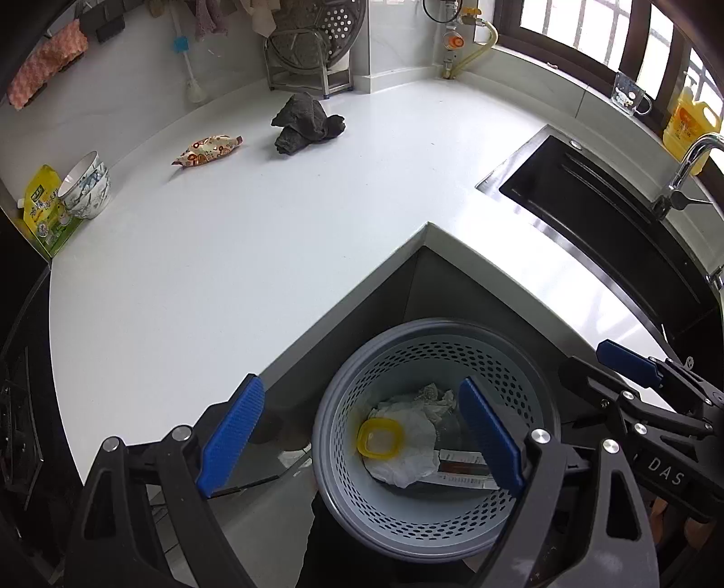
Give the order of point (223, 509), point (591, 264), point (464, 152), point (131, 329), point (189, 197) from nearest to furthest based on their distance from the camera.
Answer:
1. point (131, 329)
2. point (591, 264)
3. point (189, 197)
4. point (464, 152)
5. point (223, 509)

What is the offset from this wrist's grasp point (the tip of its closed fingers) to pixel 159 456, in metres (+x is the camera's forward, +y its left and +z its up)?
(-0.076, 0.058, -0.009)

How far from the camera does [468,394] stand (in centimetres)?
9.9

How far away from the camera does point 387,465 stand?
39.2 cm

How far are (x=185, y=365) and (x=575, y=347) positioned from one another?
36.4 centimetres

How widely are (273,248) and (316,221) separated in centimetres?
5.3

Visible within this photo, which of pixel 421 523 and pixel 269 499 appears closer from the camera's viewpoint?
pixel 421 523

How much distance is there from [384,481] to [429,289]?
0.328 metres

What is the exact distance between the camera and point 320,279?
0.237 m

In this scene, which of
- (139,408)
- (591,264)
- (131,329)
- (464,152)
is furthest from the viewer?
(464,152)

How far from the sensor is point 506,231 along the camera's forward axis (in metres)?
0.263

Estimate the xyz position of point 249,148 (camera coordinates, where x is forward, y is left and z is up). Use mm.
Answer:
(361, 176, 243)

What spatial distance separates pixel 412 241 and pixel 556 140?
1.629 feet

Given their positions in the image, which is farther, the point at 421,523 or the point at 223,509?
the point at 223,509

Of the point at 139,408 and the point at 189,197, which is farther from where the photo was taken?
the point at 189,197

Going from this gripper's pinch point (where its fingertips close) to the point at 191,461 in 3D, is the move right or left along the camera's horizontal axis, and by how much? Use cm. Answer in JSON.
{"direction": "left", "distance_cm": 4.9}

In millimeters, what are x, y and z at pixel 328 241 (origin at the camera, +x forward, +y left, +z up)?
(257, 31, 59)

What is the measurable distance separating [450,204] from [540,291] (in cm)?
13.5

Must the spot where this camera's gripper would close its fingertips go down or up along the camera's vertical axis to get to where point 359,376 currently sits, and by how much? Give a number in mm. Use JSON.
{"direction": "down", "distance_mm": 43}

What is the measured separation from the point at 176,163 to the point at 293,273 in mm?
328

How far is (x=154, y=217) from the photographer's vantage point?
0.973 ft

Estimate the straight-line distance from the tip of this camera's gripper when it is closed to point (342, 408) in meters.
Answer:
0.174

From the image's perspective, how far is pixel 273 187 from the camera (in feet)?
0.997

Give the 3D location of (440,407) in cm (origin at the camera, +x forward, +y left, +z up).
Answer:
(40.2, -12.4, -16.3)

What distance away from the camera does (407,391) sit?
0.455 metres

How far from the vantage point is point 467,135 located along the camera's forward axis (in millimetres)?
369

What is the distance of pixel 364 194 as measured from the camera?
0.290 m
